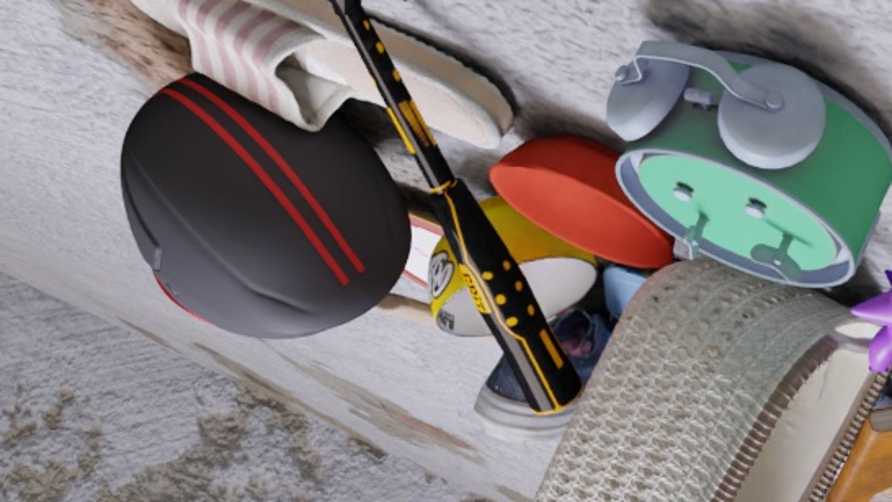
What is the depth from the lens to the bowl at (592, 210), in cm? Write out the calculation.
Edges: (490, 167), (673, 259)
Actual span parallel to the image plane: about 12.3 cm
Apparent span = sqrt((673 - 490)^2 + (259 - 167)^2) = 205 px
Focal length: about 1500 px
Distance = focal length * actual span / apparent span = 1500 * 12.3 / 205 = 90.0 cm
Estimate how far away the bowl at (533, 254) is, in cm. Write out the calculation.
Edges: (428, 266), (597, 266)
Actual span parallel to the image plane: about 11.6 cm
Apparent span = 597 - 428 = 169 px
Distance = focal length * actual span / apparent span = 1500 * 11.6 / 169 = 103.0 cm
